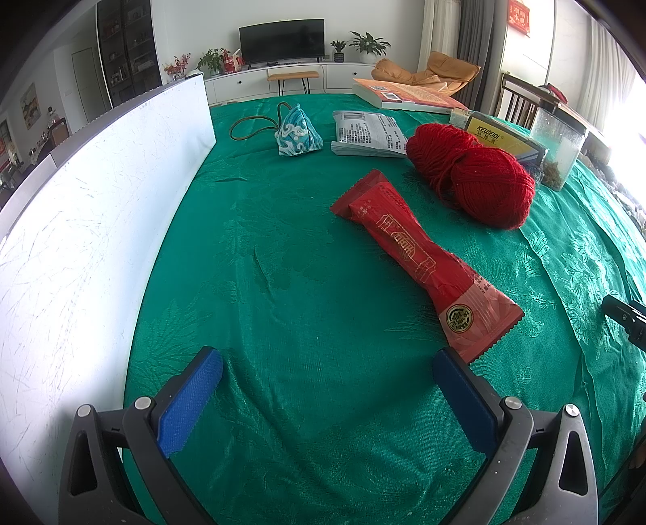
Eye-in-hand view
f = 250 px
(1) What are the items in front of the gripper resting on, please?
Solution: A shiny green cloth.
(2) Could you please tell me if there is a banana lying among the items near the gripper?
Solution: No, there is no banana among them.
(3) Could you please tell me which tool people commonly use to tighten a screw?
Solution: A screwdriver.
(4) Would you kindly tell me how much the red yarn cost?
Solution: The photo can't show its price.
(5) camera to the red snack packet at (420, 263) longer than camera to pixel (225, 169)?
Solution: no
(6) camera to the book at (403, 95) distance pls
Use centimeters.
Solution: 34.6 centimeters
